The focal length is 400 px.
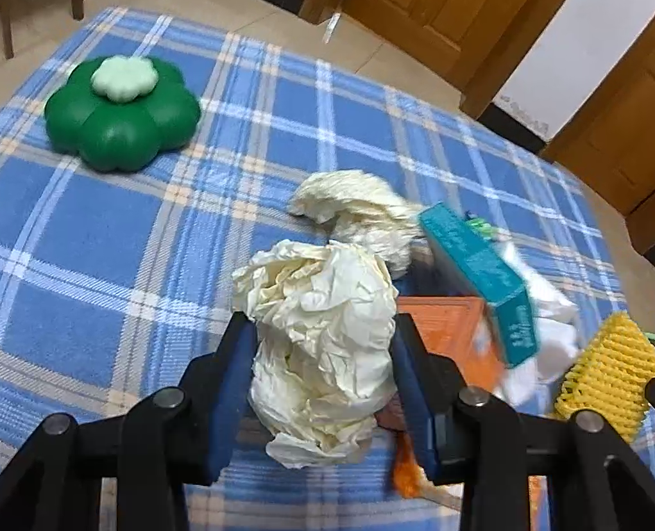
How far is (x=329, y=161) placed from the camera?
26.1cm

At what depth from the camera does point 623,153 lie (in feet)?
5.516

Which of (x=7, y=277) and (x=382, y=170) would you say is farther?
(x=382, y=170)

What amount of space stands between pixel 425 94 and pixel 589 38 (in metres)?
0.816

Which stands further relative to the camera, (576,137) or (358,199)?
(576,137)

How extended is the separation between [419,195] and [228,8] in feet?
5.443

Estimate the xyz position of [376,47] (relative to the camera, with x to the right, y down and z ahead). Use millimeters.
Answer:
(246, -1066, 1714)

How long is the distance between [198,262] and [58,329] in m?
0.077

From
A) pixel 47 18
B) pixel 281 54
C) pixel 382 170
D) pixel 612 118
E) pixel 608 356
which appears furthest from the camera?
pixel 612 118

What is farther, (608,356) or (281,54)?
(281,54)

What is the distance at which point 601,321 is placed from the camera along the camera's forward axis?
0.959 feet

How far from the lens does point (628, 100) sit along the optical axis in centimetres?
145.7

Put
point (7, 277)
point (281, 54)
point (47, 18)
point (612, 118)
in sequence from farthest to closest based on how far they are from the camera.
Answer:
point (612, 118) → point (47, 18) → point (281, 54) → point (7, 277)

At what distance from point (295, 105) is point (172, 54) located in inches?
4.29

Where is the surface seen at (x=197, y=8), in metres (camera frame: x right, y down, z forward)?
(-0.564, -1.084, 1.355)

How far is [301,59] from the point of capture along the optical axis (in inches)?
12.63

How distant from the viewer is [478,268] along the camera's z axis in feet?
0.529

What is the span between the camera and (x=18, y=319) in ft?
0.440

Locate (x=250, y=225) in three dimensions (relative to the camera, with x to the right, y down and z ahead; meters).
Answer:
(-0.041, -0.021, 0.209)

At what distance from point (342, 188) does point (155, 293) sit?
10.5 centimetres

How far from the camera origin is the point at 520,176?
0.363 m

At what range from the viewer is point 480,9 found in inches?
58.18

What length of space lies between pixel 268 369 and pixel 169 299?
0.086 metres
